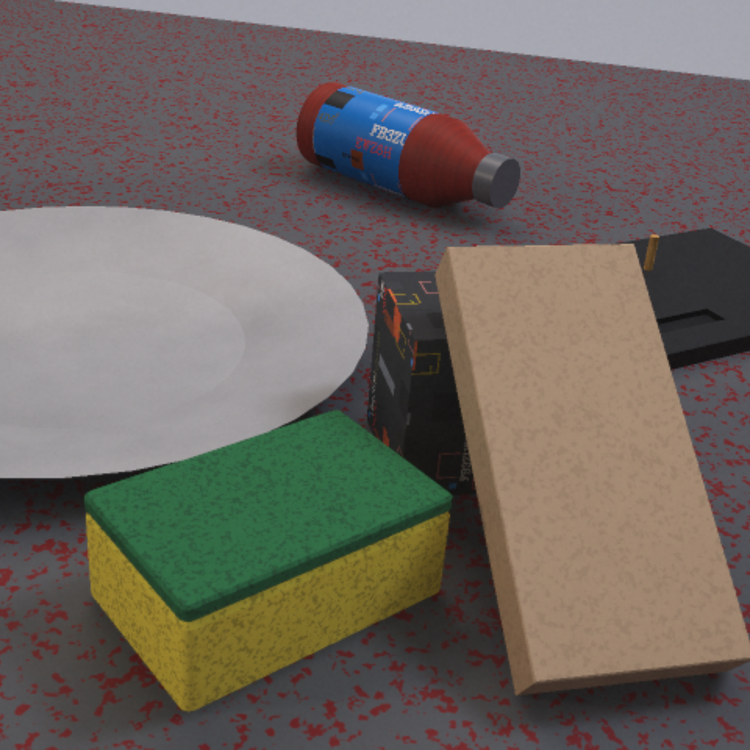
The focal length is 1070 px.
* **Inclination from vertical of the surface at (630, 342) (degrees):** 56
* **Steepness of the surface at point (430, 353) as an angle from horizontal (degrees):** 90
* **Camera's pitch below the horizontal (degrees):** 29
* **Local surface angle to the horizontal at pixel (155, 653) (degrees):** 90
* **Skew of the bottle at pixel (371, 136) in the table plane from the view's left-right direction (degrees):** 42
